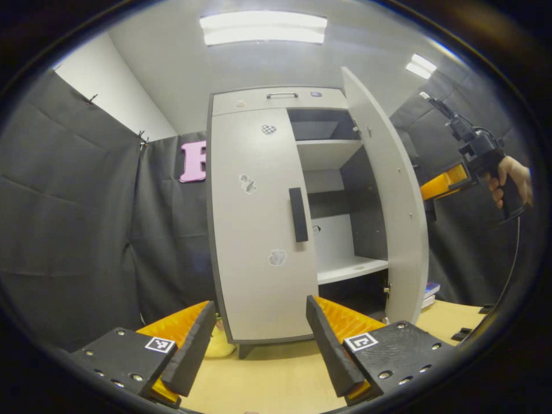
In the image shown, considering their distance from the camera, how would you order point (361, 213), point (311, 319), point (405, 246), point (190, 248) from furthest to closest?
point (190, 248)
point (361, 213)
point (405, 246)
point (311, 319)

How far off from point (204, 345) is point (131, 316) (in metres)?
1.07

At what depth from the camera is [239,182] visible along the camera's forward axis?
1.634 feet

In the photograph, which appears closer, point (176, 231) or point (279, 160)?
point (279, 160)

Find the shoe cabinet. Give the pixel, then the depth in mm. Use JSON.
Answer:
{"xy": [259, 101], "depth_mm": 576}

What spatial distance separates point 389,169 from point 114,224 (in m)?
1.26

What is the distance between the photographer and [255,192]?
0.49m

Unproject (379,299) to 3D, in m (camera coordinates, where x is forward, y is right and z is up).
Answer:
(0.536, 0.405, -0.388)

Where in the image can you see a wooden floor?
[259, 379]

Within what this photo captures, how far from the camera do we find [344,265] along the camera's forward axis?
0.65 metres

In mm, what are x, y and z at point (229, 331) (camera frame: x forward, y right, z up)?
(412, -127, -416)

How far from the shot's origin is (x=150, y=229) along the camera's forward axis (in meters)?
0.92

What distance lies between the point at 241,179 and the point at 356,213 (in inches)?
20.31

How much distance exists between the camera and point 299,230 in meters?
0.43

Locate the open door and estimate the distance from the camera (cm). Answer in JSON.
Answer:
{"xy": [391, 195], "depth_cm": 45.5}

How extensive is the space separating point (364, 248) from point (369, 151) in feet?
1.43

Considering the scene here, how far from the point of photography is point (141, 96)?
1.43 m

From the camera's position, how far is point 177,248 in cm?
93.1

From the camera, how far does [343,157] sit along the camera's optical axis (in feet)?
2.29

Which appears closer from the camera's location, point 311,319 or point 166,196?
point 311,319
